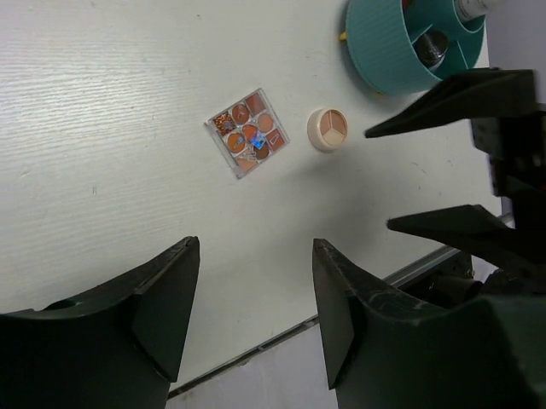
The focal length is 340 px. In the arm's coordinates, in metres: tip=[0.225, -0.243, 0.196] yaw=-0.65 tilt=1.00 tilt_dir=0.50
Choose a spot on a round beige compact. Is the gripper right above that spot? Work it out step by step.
Round beige compact: at (328, 129)
Going straight down, the gripper lands at: (153, 224)
Gap right in the picture ≈ 0.189 m
Gap up in the picture ≈ 0.103 m
Picture right, in the arm's axes = (cos(yaw), sin(yaw)) = (cos(-0.65), sin(-0.65)) = (0.796, -0.605)
Picture up, in the arm's axes = (-sin(yaw), cos(yaw)) = (0.605, 0.796)
Move = gap right × picture right + gap up × picture up = 0.189 × (0.796, -0.605) + 0.103 × (0.605, 0.796) = (0.213, -0.032) m
New position = tip + move = (0.225, -0.243) + (0.213, -0.032) = (0.438, -0.275) m
Length of the move = √(0.213² + (-0.032)²) = 0.215 m
Lined up (within 0.02 m)? 0.215 ≥ 0.02, so no
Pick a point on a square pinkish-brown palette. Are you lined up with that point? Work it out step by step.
Square pinkish-brown palette: at (248, 131)
Going straight down, the gripper lands at: (153, 224)
Gap right in the picture ≈ 0.094 m
Gap up in the picture ≈ 0.093 m
Picture right, in the arm's axes = (cos(yaw), sin(yaw)) = (cos(-0.65), sin(-0.65)) = (0.796, -0.605)
Picture up, in the arm's axes = (-sin(yaw), cos(yaw)) = (0.605, 0.796)
Move = gap right × picture right + gap up × picture up = 0.094 × (0.796, -0.605) + 0.093 × (0.605, 0.796) = (0.131, 0.017) m
New position = tip + move = (0.225, -0.243) + (0.131, 0.017) = (0.356, -0.226) m
Length of the move = √(0.131² + 0.017²) = 0.132 m
Lined up (within 0.02 m)? 0.132 ≥ 0.02, so no
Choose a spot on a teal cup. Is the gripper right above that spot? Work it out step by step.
Teal cup: at (409, 43)
Going straight down, the gripper lands at: (153, 224)
Gap right in the picture ≈ 0.216 m
Gap up in the picture ≈ 0.175 m
Picture right, in the arm's axes = (cos(yaw), sin(yaw)) = (cos(-0.65), sin(-0.65)) = (0.796, -0.605)
Picture up, in the arm's axes = (-sin(yaw), cos(yaw)) = (0.605, 0.796)
Move = gap right × picture right + gap up × picture up = 0.216 × (0.796, -0.605) + 0.175 × (0.605, 0.796) = (0.278, 0.009) m
New position = tip + move = (0.225, -0.243) + (0.278, 0.009) = (0.503, -0.234) m
Length of the move = √(0.278² + 0.009²) = 0.278 m
Lined up (within 0.02 m)? 0.278 ≥ 0.02, so no
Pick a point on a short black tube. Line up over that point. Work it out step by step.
Short black tube: at (434, 50)
Going straight down, the gripper lands at: (153, 224)
Gap right in the picture ≈ 0.239 m
Gap up in the picture ≈ 0.170 m
Picture right, in the arm's axes = (cos(yaw), sin(yaw)) = (cos(-0.65), sin(-0.65)) = (0.796, -0.605)
Picture up, in the arm's axes = (-sin(yaw), cos(yaw)) = (0.605, 0.796)
Move = gap right × picture right + gap up × picture up = 0.239 × (0.796, -0.605) + 0.170 × (0.605, 0.796) = (0.293, -0.009) m
New position = tip + move = (0.225, -0.243) + (0.293, -0.009) = (0.518, -0.252) m
Length of the move = √(0.293² + (-0.009)²) = 0.293 m
Lined up before the move (within 0.02 m)? 0.293 ≥ 0.02, so no
